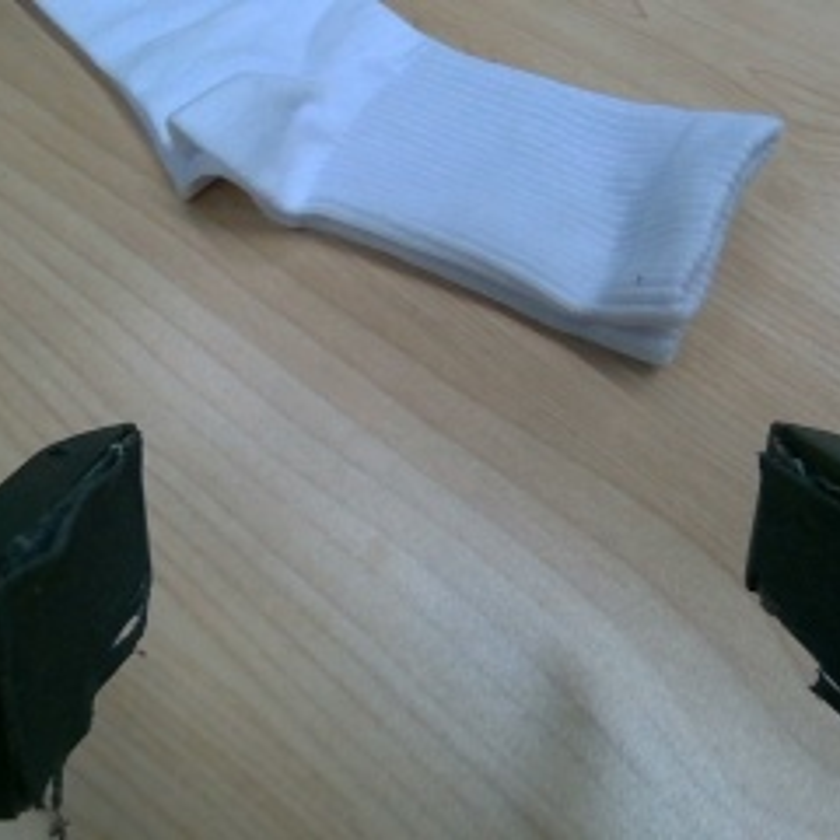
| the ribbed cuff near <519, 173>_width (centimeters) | 9.8 |
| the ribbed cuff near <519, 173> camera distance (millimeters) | 198 |
